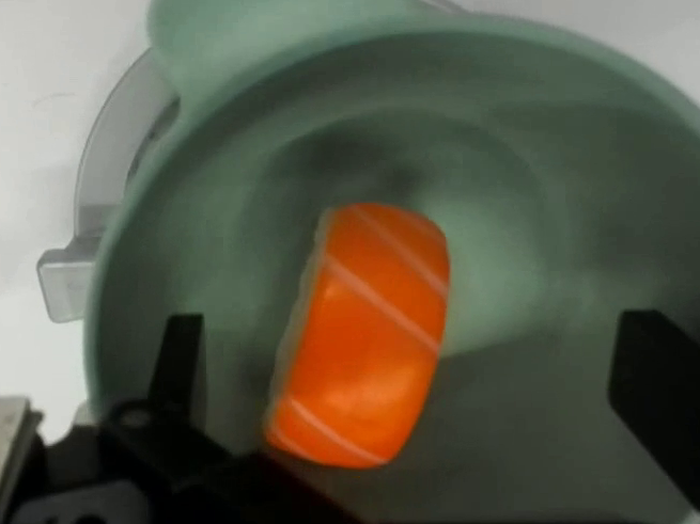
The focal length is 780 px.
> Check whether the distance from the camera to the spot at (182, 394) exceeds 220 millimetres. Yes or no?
No
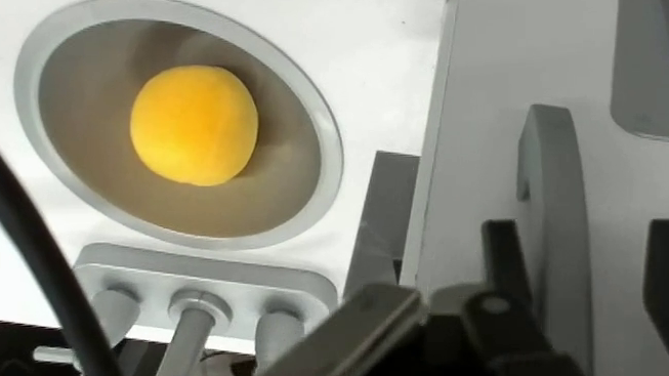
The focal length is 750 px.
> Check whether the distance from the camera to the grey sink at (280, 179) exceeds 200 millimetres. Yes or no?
Yes
